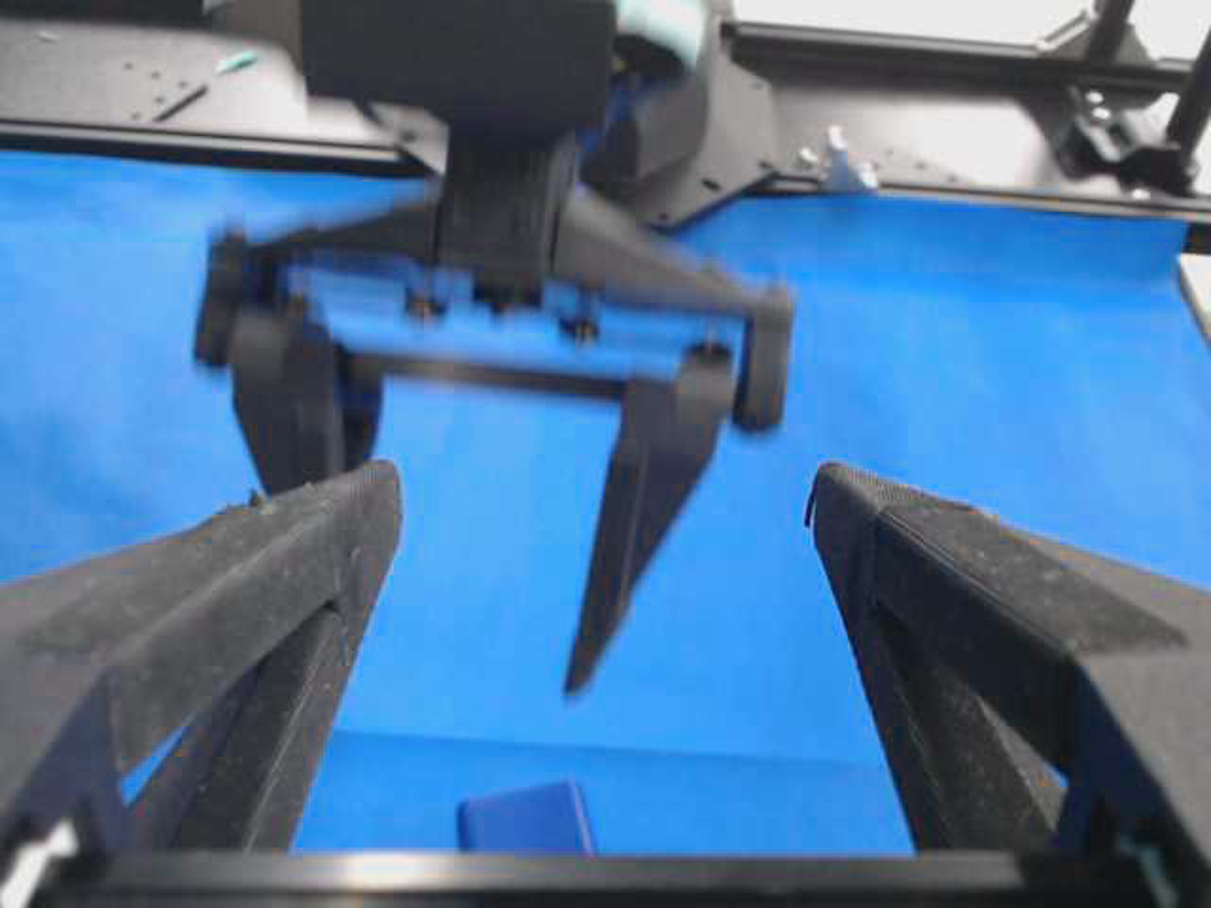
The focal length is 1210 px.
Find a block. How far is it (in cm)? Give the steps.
Position in the image: (525, 816)
Edge pixels: (456, 817), (587, 817)
Apparent size = 587 - 456 = 131 px
Physical size ≈ 4.1 cm
Distance = focal length × physical size / apparent size = 1210 × 4.1 / 131 = 37.9 cm
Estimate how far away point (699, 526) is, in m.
0.499
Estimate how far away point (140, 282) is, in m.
0.574
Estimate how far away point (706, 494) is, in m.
0.512
